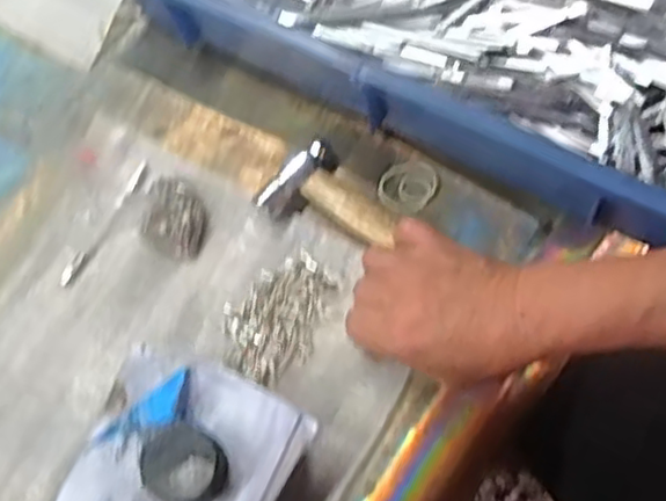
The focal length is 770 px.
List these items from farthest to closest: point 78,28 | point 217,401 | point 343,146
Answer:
point 78,28 > point 343,146 > point 217,401

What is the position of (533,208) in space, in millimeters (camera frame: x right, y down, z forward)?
(123, -26, 467)

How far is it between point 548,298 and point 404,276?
0.250 ft

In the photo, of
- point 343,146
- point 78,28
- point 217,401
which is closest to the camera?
point 217,401

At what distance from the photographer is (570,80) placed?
0.449 metres

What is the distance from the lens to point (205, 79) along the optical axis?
546 millimetres

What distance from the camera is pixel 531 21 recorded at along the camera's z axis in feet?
1.527

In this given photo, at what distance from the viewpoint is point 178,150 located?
52.3 cm

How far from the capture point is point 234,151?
511 mm

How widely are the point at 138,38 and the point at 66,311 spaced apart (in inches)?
8.22

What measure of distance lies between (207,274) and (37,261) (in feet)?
0.359

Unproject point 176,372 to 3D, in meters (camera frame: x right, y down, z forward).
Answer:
(-0.080, 0.063, 0.397)

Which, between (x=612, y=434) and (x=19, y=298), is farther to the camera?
(x=612, y=434)

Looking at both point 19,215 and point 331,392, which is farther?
point 19,215

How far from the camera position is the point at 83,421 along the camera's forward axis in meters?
0.431

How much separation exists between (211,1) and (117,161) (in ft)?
0.392

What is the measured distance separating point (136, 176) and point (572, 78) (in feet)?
0.910

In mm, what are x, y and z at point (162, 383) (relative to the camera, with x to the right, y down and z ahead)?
(-87, 68, 396)

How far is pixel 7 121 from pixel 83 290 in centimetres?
14.5

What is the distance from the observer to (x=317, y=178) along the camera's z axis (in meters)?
0.482

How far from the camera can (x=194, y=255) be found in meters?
0.476

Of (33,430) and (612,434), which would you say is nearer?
(33,430)

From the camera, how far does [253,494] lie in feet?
1.230
